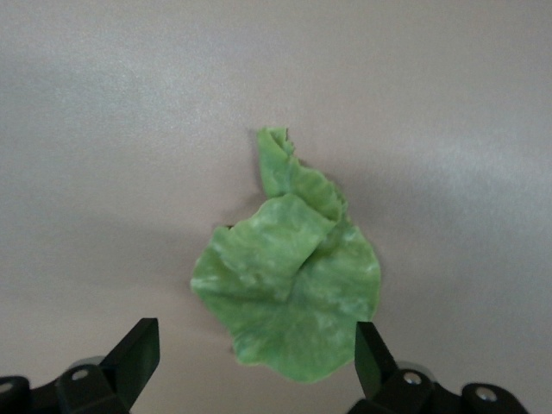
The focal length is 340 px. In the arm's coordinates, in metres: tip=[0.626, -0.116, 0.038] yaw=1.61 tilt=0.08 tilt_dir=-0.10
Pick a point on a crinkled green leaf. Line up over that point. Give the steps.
Crinkled green leaf: at (288, 278)
Going straight down, the gripper lands at: (262, 304)
Error right in the image ≈ 0.017 m
Error up in the image ≈ 0.018 m
Image right, in the arm's axes = (cos(yaw), sin(yaw)) = (cos(1.61), sin(1.61)) = (-0.039, 0.999)
Image up, in the arm's axes = (-sin(yaw), cos(yaw)) = (-0.999, -0.039)
Move = error right × image right + error up × image up = 0.017 × (-0.039, 0.999) + 0.018 × (-0.999, -0.039) = (-0.019, 0.016) m
Target = tip + move = (0.626, -0.116) + (-0.019, 0.016) = (0.607, -0.100) m
Distance to move = √((-0.019)² + 0.016²) = 0.025 m
Lined up before the move (within 0.02 m)? 0.025 ≥ 0.02, so no
